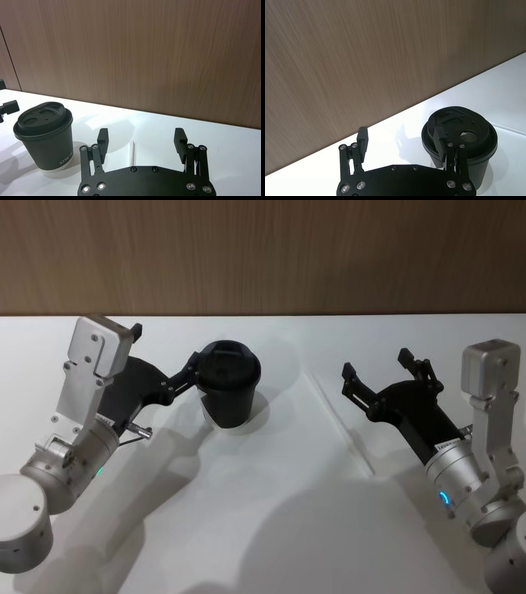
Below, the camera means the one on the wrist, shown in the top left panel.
A straight line from the straw at (131, 152) to pixel (38, 16) would be 45.1 cm long.
The z-distance from the camera to pixel (248, 154) is 31.7 cm.
Weighing pixel (79, 11) against the straw at (131, 152) for camera distance, the nearer is the straw at (131, 152).
Of the two, pixel (107, 17) and pixel (59, 45), the farther is pixel (59, 45).
In this image, pixel (152, 43) is behind pixel (41, 144) by roughly 14.3 cm.
The depth of pixel (38, 16) is 45.2 cm.
